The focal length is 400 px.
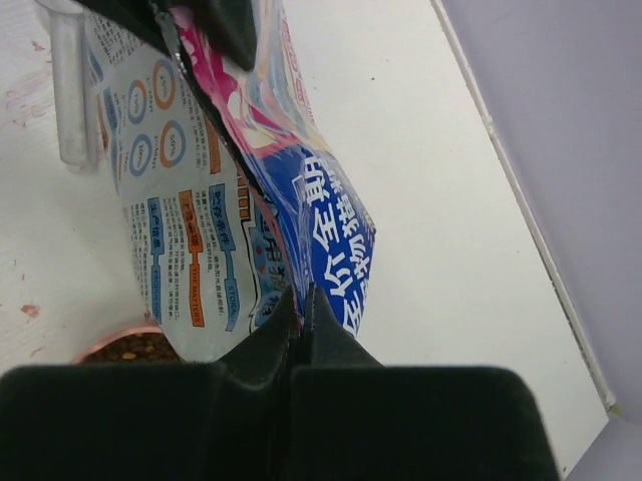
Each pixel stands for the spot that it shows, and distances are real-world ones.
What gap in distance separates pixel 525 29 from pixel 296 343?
50.3 cm

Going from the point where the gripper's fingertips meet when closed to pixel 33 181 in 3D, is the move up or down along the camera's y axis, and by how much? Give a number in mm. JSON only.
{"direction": "up", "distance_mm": 70}

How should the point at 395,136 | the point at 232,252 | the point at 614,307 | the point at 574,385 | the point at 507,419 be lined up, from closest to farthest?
1. the point at 507,419
2. the point at 232,252
3. the point at 395,136
4. the point at 614,307
5. the point at 574,385

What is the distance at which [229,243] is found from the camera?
0.588 feet

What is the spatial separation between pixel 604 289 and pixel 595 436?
0.262 meters

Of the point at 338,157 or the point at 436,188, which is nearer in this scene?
the point at 338,157

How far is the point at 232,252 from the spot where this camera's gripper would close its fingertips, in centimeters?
4.9

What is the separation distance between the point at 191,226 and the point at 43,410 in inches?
6.63

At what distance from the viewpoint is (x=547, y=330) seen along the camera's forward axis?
0.583 m

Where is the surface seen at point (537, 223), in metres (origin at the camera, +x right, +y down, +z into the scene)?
(0.313, -0.027, 0.574)

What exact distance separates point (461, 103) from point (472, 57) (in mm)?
64

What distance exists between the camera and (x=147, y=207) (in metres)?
0.211

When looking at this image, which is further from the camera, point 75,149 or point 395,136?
point 395,136

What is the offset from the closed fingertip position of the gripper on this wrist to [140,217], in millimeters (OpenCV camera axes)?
(-95, -33, 67)

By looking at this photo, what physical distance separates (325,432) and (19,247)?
381 mm

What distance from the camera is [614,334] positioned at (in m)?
0.587

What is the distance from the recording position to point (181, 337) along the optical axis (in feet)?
0.655

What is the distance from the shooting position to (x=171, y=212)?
201mm

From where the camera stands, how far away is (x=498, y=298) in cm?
54.1

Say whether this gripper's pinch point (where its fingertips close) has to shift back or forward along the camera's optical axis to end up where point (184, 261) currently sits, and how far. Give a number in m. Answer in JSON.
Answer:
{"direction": "forward", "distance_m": 0.049}

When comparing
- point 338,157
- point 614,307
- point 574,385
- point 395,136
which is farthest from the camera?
point 574,385

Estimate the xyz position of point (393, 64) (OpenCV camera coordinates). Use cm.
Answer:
(8.4, -21.4, 47.0)

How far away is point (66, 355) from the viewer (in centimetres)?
33.2

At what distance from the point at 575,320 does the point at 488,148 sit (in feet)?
1.026

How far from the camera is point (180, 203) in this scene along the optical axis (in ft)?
0.641

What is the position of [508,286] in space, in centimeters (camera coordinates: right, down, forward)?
(25.8, 6.1, 55.0)

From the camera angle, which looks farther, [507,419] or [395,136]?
[395,136]
